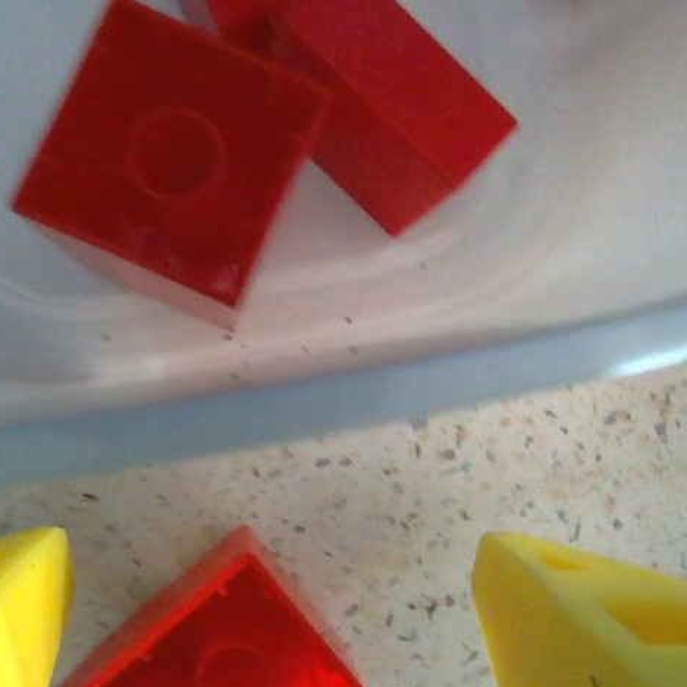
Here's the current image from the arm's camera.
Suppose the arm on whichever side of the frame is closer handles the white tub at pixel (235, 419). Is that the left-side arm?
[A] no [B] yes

B

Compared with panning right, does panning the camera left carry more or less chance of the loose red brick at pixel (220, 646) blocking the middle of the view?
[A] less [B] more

B

